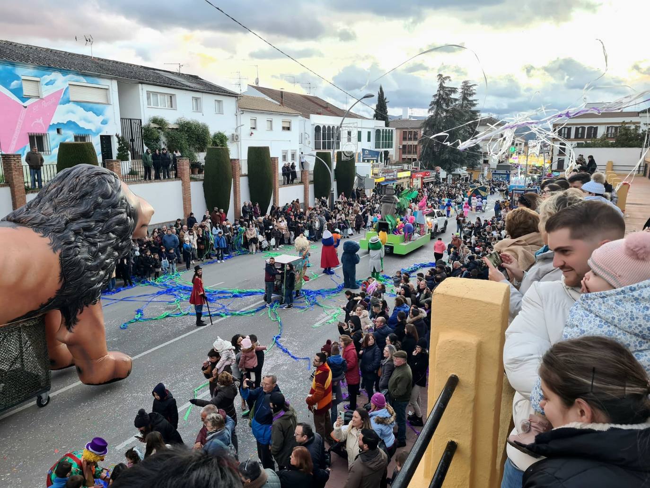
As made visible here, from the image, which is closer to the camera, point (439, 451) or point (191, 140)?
point (439, 451)

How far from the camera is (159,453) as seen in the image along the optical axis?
1.30 meters

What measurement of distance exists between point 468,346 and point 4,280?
277 inches

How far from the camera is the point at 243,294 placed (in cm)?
1427

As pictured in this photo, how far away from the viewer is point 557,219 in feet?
8.83

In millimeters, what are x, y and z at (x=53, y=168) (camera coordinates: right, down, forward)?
(-11230, -3113, 18656)

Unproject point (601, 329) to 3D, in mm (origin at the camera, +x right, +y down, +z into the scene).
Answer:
(1177, 363, 1922)

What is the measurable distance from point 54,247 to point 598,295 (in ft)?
26.5

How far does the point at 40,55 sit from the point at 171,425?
2362cm

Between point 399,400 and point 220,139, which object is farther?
point 220,139

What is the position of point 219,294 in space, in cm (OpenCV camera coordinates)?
(-333, 159, 1419)

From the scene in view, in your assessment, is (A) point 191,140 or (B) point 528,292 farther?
(A) point 191,140

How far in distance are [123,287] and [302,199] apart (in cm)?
1725

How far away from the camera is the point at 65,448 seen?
7.01 meters

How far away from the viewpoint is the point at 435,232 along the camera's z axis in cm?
2475

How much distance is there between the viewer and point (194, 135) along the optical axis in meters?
28.5

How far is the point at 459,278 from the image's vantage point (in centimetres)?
270

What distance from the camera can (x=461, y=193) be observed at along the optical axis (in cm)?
4006

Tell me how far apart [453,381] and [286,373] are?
7349mm

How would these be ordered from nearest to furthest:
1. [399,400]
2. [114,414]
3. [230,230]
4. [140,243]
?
1. [399,400]
2. [114,414]
3. [140,243]
4. [230,230]

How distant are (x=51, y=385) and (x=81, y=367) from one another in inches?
45.0

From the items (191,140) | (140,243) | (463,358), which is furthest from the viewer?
(191,140)

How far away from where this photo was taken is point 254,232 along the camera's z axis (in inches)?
794
